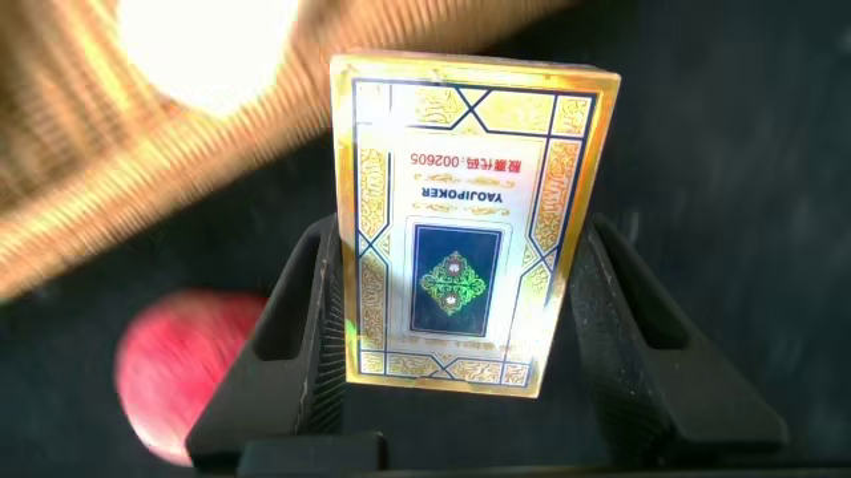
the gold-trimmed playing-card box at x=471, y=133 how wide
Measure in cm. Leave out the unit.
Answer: 5.8
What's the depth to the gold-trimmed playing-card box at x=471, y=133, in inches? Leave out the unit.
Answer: 3.6
